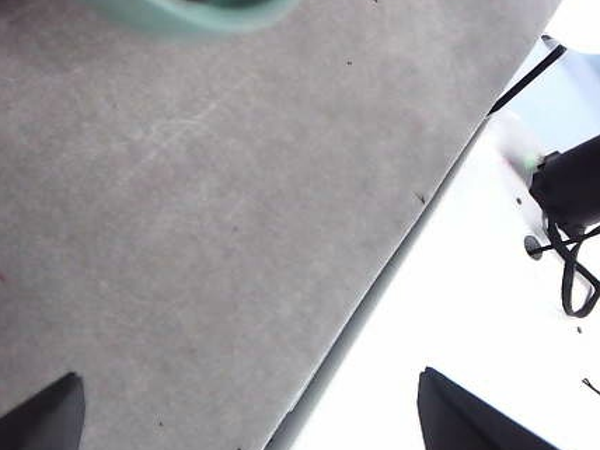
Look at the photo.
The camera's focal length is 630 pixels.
<question>Along the viewing direction, how far away is the bowl @ (166,10)? Give it in cm.</question>
<answer>23.7 centimeters</answer>
<question>Along the viewing direction, how far away is the spot at (477,2)? Give it in cm.</question>
<answer>57.6 centimeters</answer>
<question>Along the viewing direction, how far away is the spot at (264,432)? Give it in cm.</question>
<answer>31.9 centimeters</answer>
<question>Along the viewing direction, how far away is the spot at (24,438)? Give it in cm.</question>
<answer>9.2 centimeters</answer>
<question>Along the viewing direction, how far away is the spot at (138,359)? Give it in cm.</question>
<answer>29.4 centimeters</answer>
